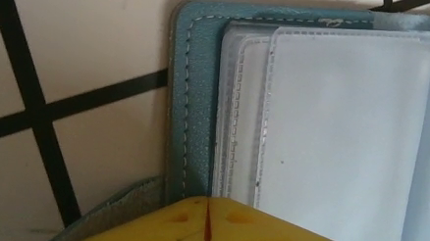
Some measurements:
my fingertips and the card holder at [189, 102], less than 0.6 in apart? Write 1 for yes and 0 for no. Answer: 0
